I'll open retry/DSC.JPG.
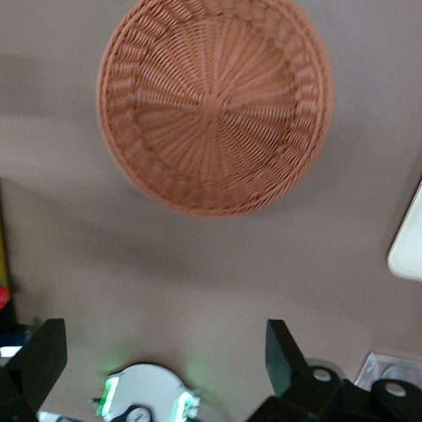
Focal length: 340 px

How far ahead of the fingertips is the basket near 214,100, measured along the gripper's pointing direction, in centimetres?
32.4
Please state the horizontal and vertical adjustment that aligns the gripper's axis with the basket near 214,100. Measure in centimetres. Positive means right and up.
4.1, 15.5
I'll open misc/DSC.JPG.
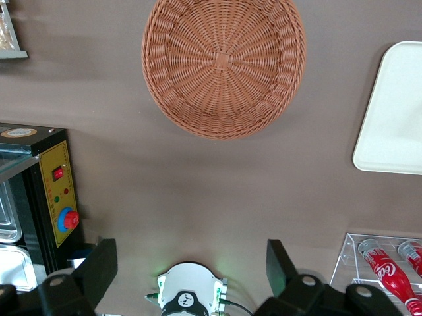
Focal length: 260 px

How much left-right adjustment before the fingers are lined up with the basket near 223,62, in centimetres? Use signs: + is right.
3.6
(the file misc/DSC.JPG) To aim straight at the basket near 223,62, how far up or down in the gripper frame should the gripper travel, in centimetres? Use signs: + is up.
18.6
